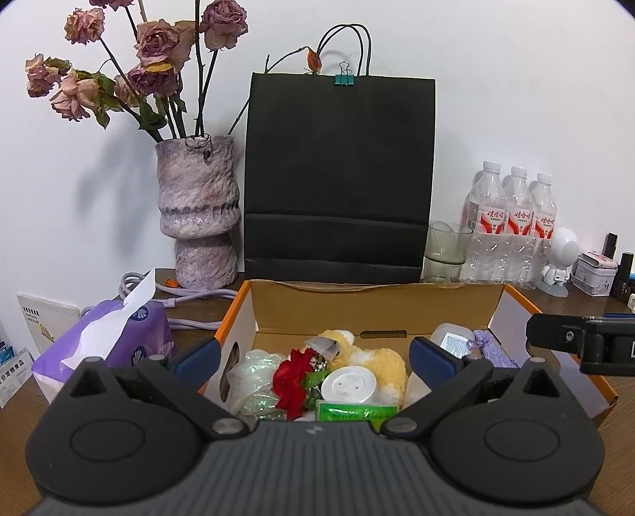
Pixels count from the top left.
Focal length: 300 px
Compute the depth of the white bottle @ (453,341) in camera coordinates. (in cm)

22.6

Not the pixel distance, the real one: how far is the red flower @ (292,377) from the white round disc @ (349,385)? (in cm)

3.8

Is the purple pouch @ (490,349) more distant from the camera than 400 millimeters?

No.

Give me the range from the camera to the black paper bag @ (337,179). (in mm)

372

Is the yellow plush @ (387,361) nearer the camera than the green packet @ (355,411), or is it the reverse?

green packet

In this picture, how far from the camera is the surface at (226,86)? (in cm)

42.2

